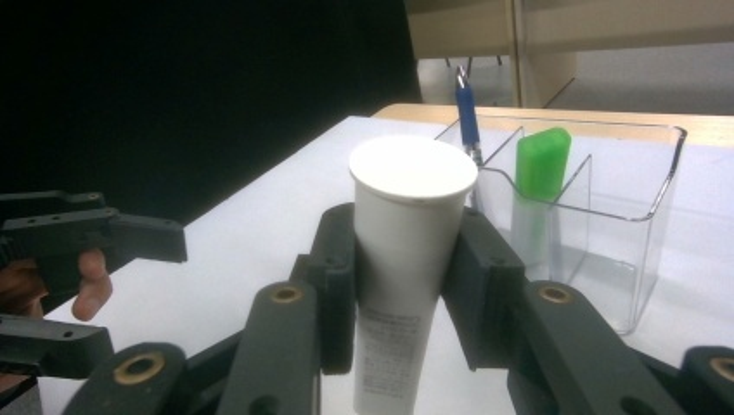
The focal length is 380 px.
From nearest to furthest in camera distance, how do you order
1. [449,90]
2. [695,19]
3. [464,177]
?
1. [464,177]
2. [695,19]
3. [449,90]

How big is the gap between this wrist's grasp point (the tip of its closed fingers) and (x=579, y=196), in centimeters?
15.8

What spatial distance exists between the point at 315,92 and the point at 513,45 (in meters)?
0.992

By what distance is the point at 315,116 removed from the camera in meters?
1.144

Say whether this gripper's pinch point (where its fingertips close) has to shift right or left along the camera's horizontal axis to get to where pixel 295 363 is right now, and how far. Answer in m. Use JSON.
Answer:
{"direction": "left", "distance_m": 0.018}

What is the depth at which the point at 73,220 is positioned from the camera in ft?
0.643

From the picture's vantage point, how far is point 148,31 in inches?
30.96

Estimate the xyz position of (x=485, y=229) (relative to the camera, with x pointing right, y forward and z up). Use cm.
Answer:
(2.6, 8.3, -0.5)

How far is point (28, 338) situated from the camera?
0.134m

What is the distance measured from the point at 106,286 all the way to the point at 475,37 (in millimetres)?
1858

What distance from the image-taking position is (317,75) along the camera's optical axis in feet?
3.685

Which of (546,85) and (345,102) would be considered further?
(546,85)

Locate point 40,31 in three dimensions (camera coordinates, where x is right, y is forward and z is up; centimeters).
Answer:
(-58.3, 67.0, 31.5)

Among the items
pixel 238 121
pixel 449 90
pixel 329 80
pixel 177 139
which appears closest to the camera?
pixel 177 139

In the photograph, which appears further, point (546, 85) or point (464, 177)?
point (546, 85)

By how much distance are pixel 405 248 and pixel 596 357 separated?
3.7 cm

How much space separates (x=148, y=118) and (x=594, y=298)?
891mm

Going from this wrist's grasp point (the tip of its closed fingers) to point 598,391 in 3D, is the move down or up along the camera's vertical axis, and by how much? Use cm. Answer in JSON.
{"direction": "down", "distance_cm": 1.6}

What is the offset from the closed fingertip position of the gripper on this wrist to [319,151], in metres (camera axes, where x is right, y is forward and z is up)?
(-0.078, 0.440, 0.089)

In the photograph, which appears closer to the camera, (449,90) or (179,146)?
(179,146)

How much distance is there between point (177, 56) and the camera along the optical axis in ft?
2.743

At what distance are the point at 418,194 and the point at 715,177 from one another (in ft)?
1.119

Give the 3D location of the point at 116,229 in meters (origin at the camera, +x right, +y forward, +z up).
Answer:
(-0.136, 0.203, -0.012)

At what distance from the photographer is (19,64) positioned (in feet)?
2.164

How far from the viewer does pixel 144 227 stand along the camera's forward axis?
0.679 feet

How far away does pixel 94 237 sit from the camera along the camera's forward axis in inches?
7.95

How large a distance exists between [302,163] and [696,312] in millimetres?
445
